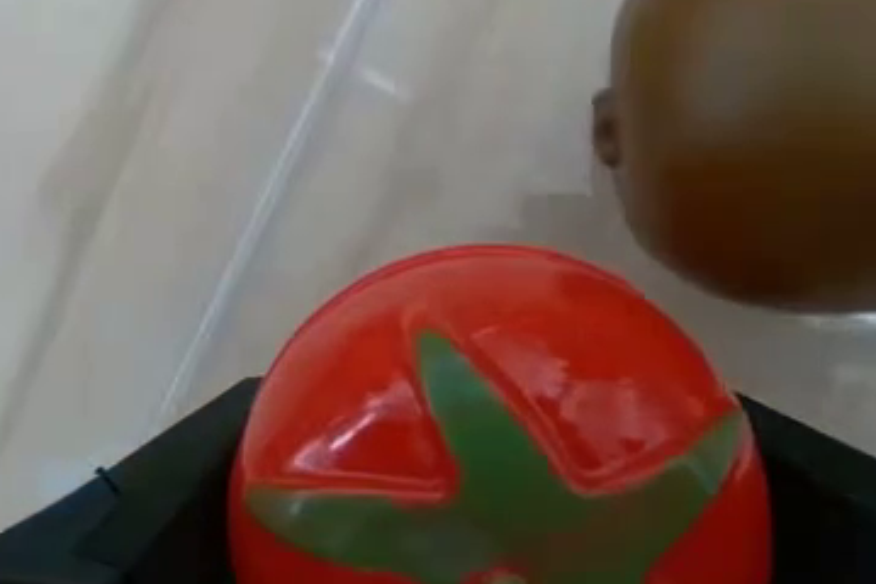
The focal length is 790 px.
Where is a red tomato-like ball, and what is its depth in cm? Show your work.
Location: (502, 514)
Edges: (234, 476), (760, 476)
Size in the image = 760 - 234 = 526 px
Physical size ~ 4.8 cm
Depth = focal length * physical size / size in the image = 790 * 4.8 / 526 = 7.2 cm
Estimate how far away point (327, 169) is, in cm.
13.4
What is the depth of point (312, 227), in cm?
13.5
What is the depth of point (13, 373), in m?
0.15
